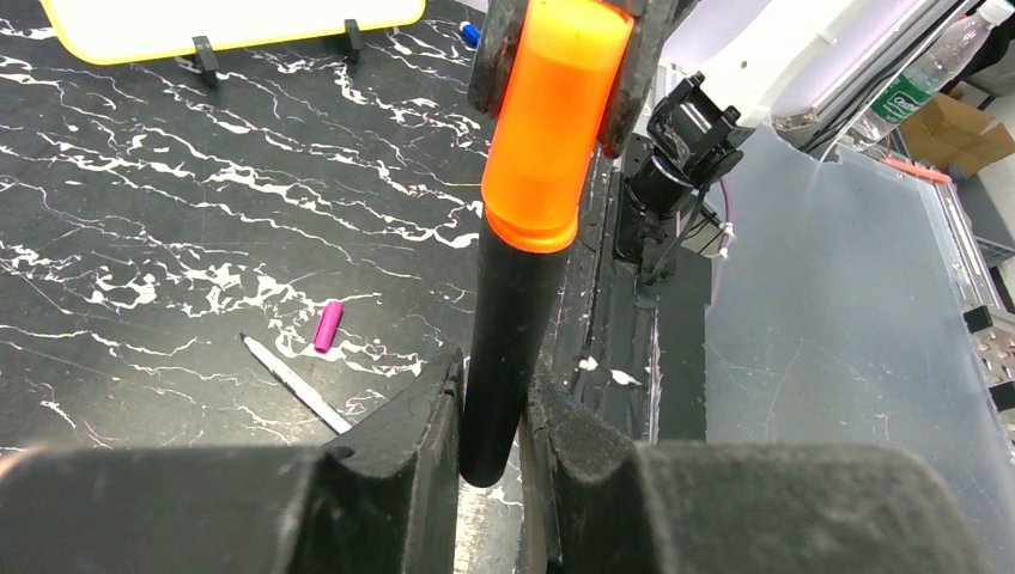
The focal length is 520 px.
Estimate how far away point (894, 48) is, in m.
0.65
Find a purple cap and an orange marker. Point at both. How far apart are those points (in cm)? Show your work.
Purple cap: at (333, 311), depth: about 40.2 cm
Orange marker: at (576, 30), depth: about 6.9 cm
Difference in the image plane: about 14.7 cm
Depth difference = 40.2 - 6.9 = 33.3 cm
Total distance = sqrt(difference in the image plane^2 + depth difference^2) = sqrt(14.7^2 + 33.3^2) = 36.4 cm
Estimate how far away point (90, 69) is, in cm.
45.9
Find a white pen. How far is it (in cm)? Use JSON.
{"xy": [273, 364], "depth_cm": 37.4}
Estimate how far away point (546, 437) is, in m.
0.08
